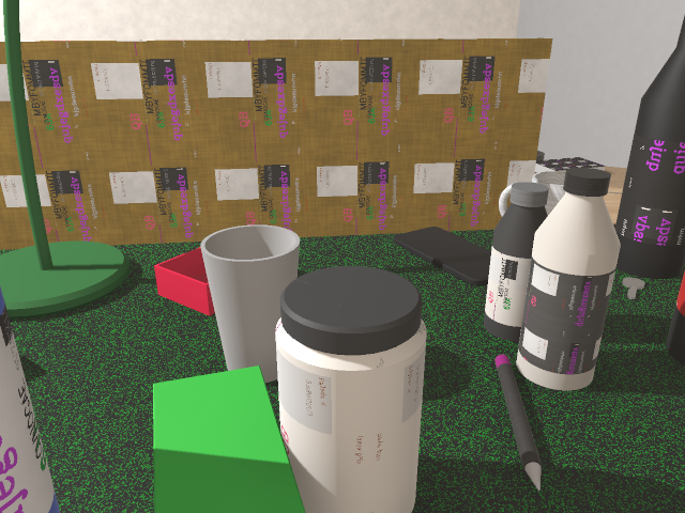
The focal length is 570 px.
<question>How far off is the key located at (633, 285) from whoever took this picture?</question>
<answer>Roughly 60.5 cm.</answer>
<question>How far does the phone located at (448, 253) lie from the point of view of this shot?</question>
<answer>It's 67.2 cm away.</answer>
<question>What depth does the camera see the marker located at (519, 421) at?</question>
<answer>Roughly 39.4 cm.</answer>
